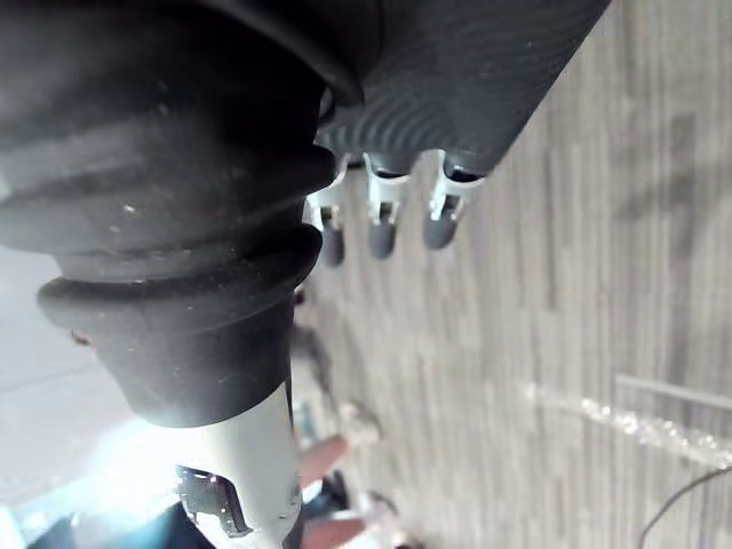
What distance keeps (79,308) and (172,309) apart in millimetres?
13

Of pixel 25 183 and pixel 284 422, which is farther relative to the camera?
pixel 284 422

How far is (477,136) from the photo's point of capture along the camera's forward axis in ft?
0.307

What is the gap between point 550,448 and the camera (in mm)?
846

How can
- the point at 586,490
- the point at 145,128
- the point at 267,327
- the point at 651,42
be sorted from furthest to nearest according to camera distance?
the point at 586,490 → the point at 651,42 → the point at 267,327 → the point at 145,128

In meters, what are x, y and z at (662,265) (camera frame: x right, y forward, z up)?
(0.512, 0.577, 0.038)

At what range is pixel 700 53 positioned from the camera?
46.8 centimetres

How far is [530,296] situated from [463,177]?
0.755m

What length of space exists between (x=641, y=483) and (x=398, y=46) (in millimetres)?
954

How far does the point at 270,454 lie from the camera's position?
7.2cm

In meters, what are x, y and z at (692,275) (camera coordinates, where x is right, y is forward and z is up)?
(0.536, 0.548, 0.021)

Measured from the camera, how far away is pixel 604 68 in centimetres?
56.9

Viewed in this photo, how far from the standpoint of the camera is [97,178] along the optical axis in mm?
41

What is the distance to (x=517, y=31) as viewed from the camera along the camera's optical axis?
6.1 cm

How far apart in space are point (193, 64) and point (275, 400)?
0.057m

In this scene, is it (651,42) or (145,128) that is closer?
(145,128)

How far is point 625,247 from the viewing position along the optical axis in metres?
0.618

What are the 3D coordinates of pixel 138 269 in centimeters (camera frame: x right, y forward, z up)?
(-3.1, 4.9, 0.3)

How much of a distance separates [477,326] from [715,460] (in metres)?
0.505

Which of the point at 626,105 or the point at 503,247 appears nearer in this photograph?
the point at 626,105

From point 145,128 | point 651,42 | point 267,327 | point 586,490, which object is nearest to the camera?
point 145,128

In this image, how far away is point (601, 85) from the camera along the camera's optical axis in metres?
0.580

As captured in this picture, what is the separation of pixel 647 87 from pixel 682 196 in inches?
6.97
